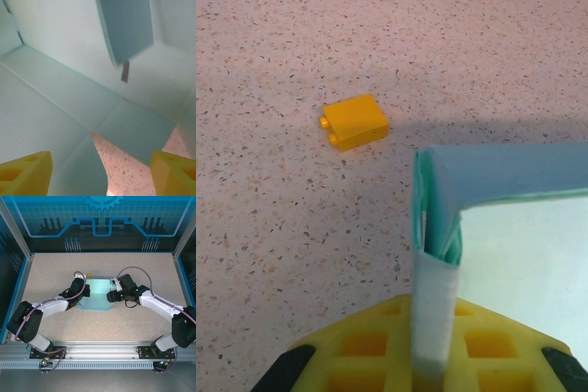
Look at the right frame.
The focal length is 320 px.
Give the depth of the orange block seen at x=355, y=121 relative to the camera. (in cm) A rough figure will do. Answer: The depth is 23 centimeters.
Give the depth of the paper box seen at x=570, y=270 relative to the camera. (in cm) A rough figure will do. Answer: The depth is 11 centimeters.
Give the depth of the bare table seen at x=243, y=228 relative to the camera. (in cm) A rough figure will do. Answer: The depth is 19 centimeters.
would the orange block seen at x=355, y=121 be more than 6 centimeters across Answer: No
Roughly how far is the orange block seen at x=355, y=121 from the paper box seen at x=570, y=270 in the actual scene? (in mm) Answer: I'd say 172 millimeters.
